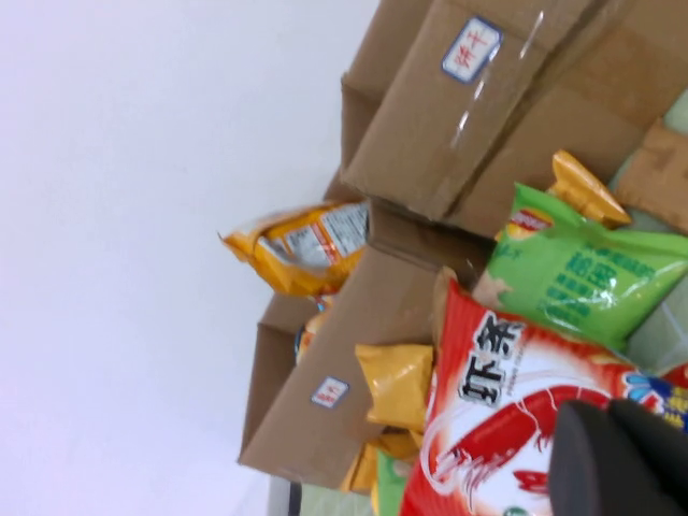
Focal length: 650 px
Input: What distance separates the red bag at 505,398 from the camera? (in cm) Round it. Answer in JSON.
Output: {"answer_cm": 36}
Input: Estimate depth: pixel 670,472. (in cm) Round it. Answer in JSON.
Output: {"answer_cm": 9}
Input: From where the camera stands, is pixel 643,439 or pixel 478,65 closer? Answer in JSON.
Output: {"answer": "pixel 643,439"}
Input: Compare pixel 573,488 with pixel 381,386: which one is closer to the camera? Answer in JSON.
Output: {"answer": "pixel 573,488"}
Input: What is the depth value of pixel 249,212? (in cm) Round it. Answer in JSON.
Output: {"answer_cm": 73}
Input: Length of the straight line joining the red bag at 505,398 and pixel 381,386? (in cm) Round it. Answer in JSON.
Output: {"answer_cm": 18}
Input: the camera and pixel 377,258 more than 100 centimetres apart? Answer in JSON.
Output: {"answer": false}
